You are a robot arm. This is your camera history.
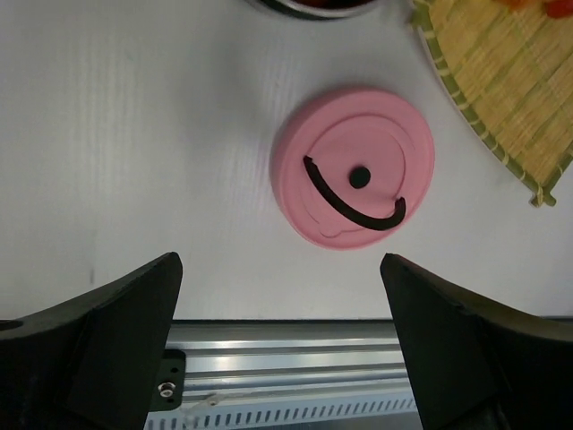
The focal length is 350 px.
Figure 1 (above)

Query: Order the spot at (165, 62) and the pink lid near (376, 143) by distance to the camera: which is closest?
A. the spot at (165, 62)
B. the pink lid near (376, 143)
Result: A.
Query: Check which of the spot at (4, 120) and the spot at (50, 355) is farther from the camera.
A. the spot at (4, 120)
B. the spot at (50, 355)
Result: A.
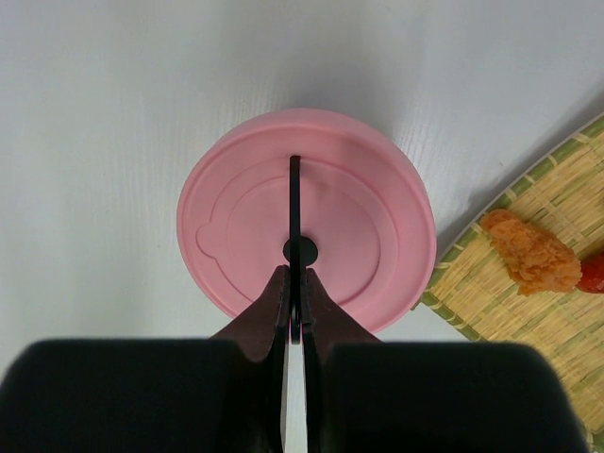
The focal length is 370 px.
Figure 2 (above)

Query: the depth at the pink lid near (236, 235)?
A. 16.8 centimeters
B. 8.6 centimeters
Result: A.
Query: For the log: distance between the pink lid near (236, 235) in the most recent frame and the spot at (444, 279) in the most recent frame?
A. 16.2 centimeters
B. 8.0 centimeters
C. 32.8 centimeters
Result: A.
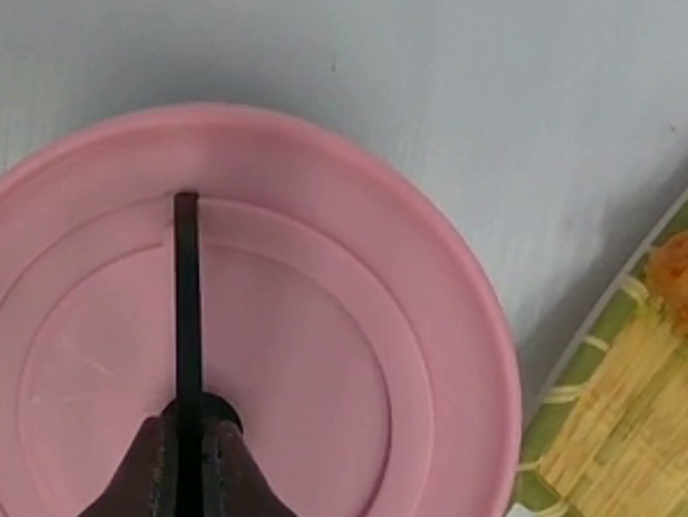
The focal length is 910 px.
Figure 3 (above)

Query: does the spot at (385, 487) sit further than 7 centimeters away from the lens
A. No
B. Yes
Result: B.
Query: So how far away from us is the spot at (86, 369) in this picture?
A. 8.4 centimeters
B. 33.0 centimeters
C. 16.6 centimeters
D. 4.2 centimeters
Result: C.
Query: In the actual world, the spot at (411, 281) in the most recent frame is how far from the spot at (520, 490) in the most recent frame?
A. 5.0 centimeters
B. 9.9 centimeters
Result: B.
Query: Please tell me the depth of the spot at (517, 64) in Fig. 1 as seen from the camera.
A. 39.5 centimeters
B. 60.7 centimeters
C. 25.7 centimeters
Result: C.
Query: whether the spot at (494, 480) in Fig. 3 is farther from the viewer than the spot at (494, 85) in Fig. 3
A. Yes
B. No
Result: B.
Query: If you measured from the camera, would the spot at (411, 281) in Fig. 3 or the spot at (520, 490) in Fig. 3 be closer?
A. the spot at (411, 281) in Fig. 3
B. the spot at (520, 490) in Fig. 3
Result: A.
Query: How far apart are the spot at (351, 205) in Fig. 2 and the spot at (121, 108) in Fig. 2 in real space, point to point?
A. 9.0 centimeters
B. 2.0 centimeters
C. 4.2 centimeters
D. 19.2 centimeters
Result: D.
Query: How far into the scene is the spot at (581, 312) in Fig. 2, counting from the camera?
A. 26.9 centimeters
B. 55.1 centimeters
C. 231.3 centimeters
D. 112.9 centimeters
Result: A.
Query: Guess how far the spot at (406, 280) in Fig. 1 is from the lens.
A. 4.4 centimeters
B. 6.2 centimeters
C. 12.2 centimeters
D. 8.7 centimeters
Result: C.
